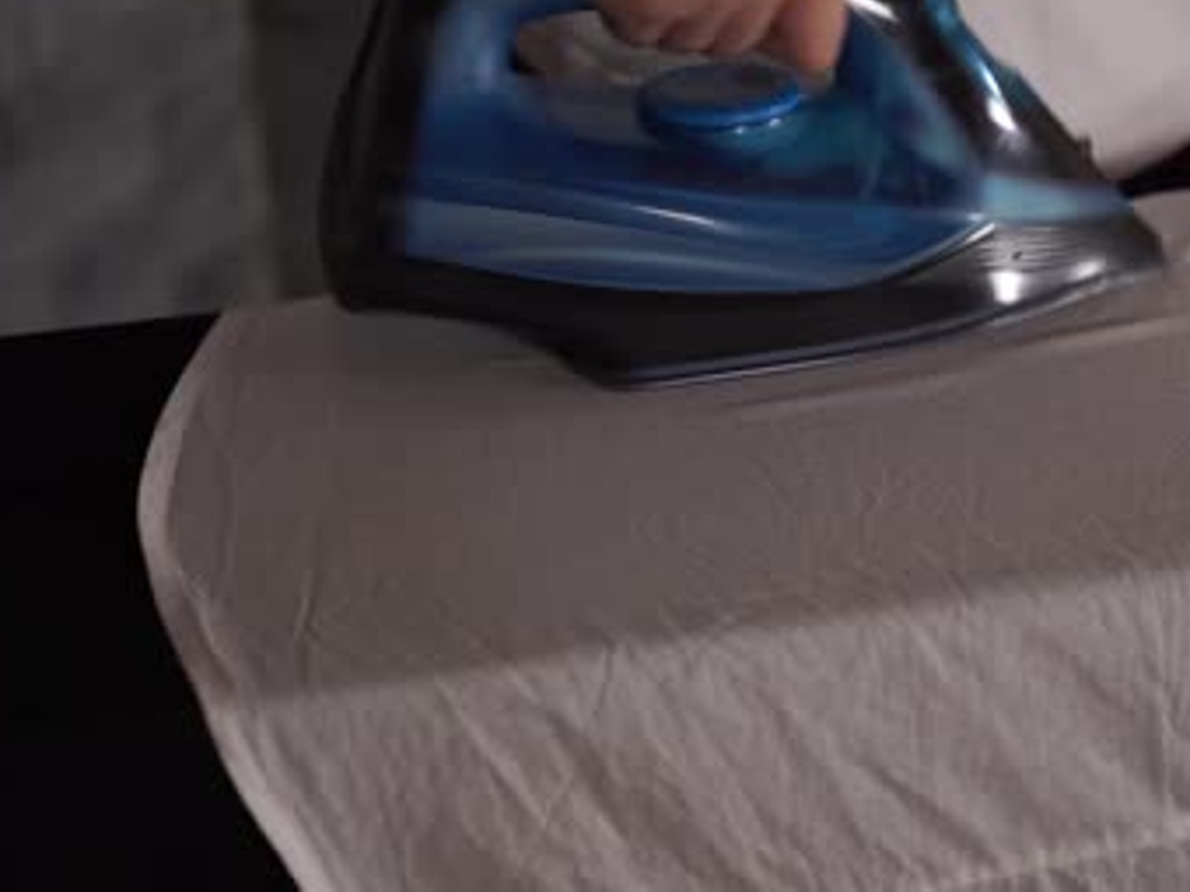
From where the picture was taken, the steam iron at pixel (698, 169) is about 51.3 inches away.
